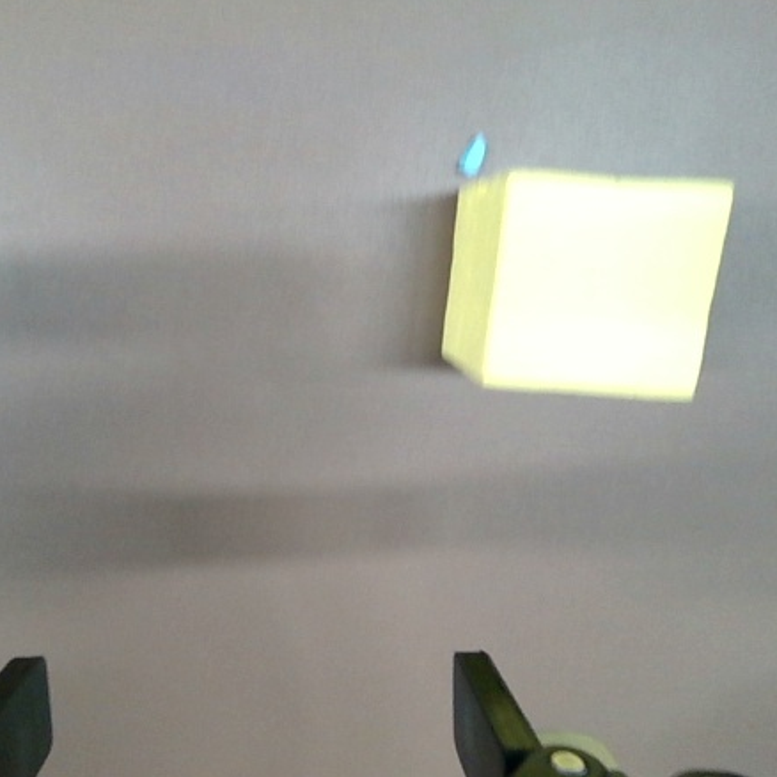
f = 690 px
- Where is the yellow block seen at (588, 282) relative to my fingertips, in my own frame, in m?
- right: 0.093 m, up: 0.092 m, forward: 0.040 m
